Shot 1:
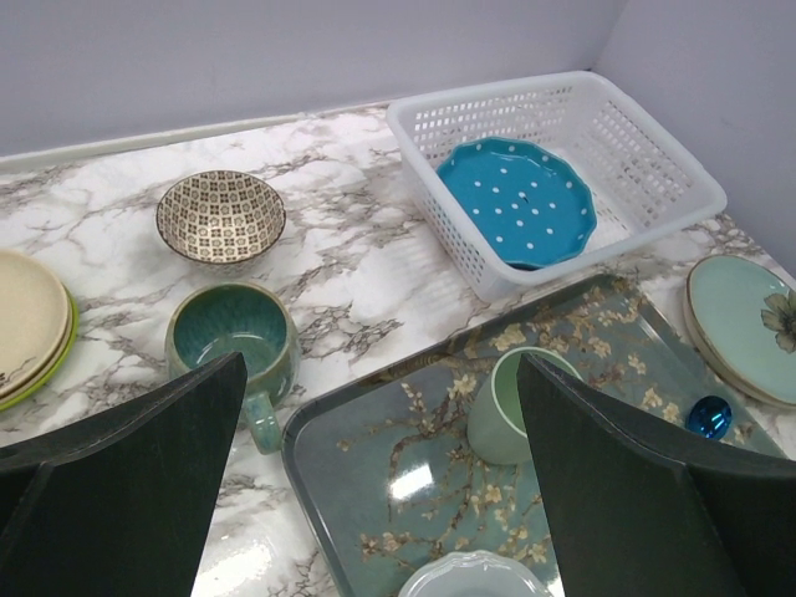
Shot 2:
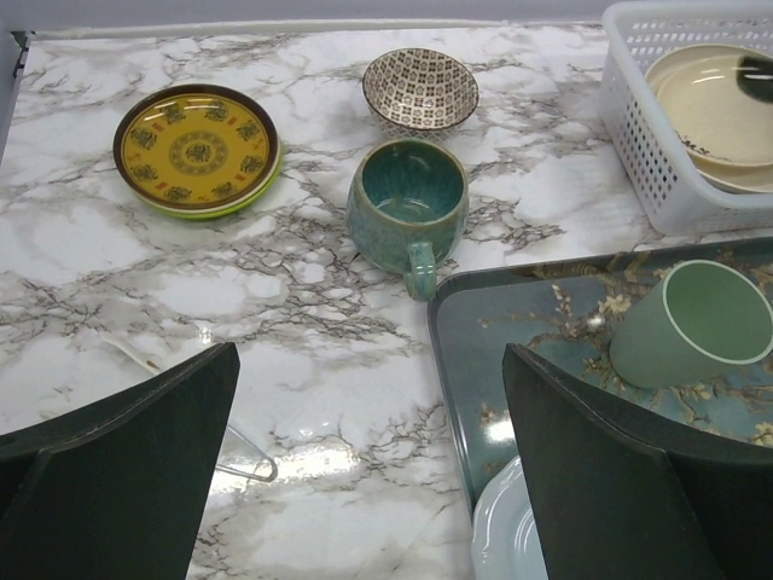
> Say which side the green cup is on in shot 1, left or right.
left
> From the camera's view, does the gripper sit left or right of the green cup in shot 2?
left
